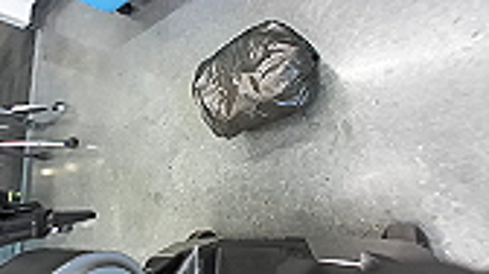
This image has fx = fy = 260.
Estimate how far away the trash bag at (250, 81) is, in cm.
66.4
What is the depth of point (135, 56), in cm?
135.4
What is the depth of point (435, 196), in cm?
57.7
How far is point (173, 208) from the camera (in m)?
1.05
